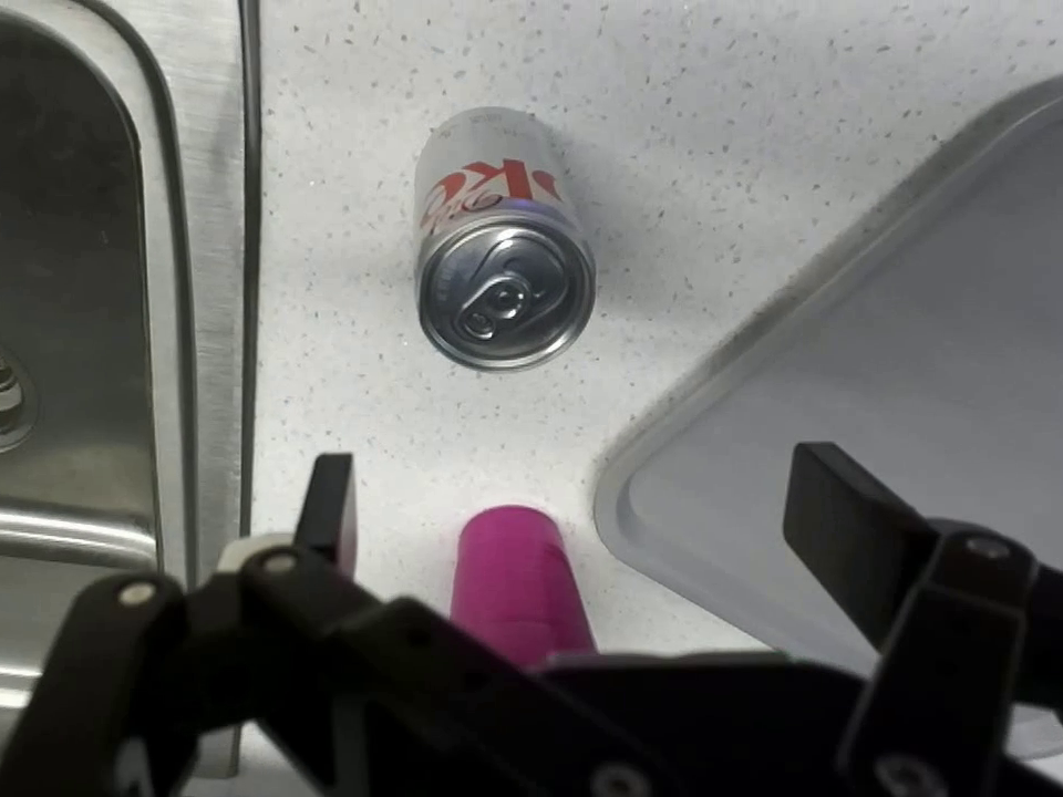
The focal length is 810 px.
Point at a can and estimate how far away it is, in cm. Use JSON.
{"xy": [504, 250], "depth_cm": 22.9}
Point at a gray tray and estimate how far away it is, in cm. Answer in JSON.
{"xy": [937, 355], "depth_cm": 37.7}
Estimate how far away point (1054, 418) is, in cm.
39.4
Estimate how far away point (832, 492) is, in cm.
14.4
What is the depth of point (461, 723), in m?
0.080
